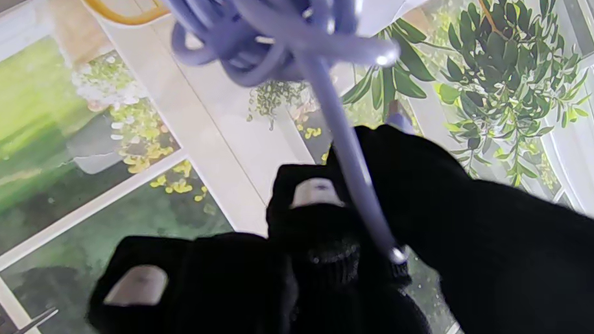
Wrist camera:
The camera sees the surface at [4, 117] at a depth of 335 mm.
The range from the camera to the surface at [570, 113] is 661 mm.
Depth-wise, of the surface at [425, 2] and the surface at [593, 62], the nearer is the surface at [425, 2].
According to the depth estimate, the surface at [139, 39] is 375 mm from the camera.
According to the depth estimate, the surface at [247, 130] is 410 mm from the camera.
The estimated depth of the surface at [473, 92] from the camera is 556 mm.
